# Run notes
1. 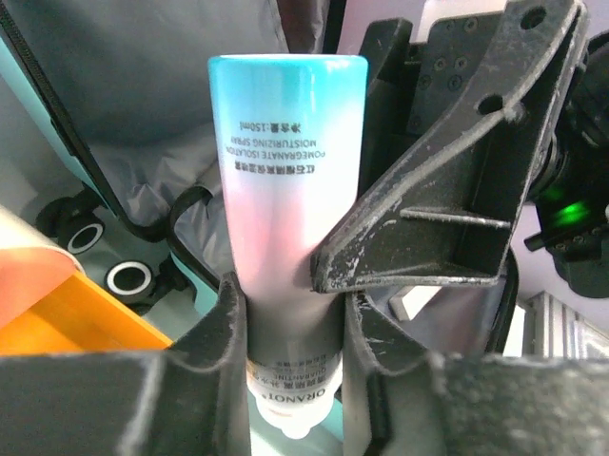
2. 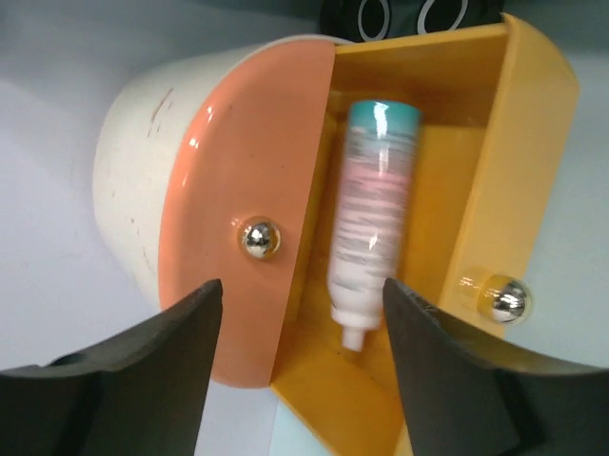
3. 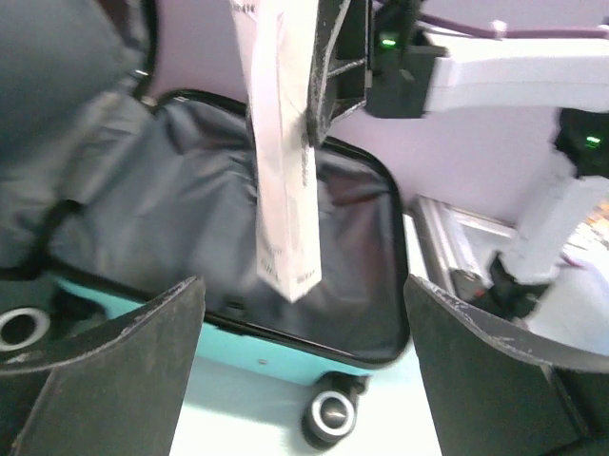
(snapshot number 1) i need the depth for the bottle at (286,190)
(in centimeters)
10.1
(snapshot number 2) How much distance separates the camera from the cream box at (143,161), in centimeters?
20.7
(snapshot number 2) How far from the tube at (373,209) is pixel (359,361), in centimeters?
12.7
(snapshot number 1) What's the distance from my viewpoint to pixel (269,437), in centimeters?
41.9
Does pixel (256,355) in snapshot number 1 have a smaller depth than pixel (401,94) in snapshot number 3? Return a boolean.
True
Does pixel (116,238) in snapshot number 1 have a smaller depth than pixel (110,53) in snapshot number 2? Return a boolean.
False
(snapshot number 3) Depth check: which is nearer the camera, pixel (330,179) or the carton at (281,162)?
carton at (281,162)
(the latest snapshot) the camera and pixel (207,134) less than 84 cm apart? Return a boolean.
True
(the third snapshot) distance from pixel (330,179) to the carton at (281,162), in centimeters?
53.0
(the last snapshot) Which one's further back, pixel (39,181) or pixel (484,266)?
pixel (484,266)
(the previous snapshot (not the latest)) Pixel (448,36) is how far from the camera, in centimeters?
15.7
